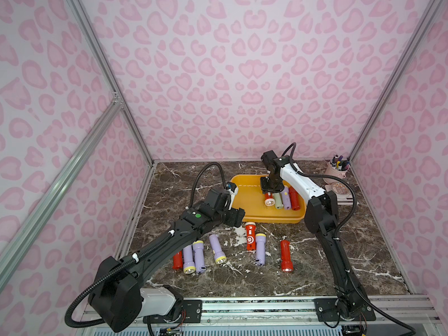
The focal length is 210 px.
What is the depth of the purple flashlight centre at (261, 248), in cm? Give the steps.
Edge pixels: (261, 233), (261, 264)
True size ≈ 12.5 cm
Size in pixels = 264 − 233 = 31 px
Depth = focal length × true size ÷ size in pixels = 210 × 12.5 ÷ 31 = 84.7 cm
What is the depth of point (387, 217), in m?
0.99
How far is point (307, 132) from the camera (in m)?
1.12
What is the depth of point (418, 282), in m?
0.82
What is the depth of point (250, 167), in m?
1.20
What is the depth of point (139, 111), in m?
1.02
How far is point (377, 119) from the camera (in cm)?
103.0
